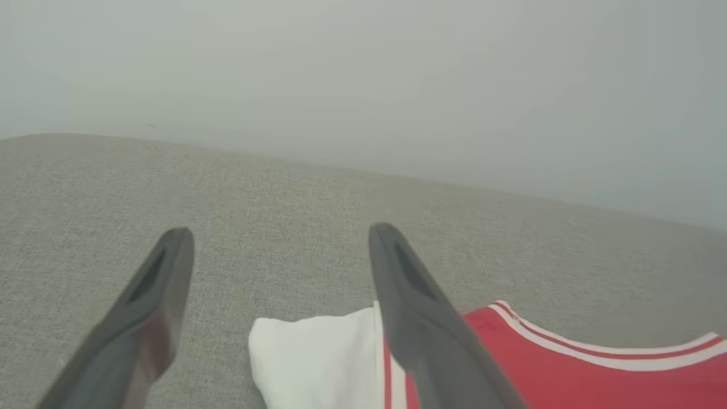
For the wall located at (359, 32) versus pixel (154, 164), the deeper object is the wall located at (359, 32).
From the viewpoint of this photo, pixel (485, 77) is 0.576 m away.
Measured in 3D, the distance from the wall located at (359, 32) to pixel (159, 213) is 0.332 m.
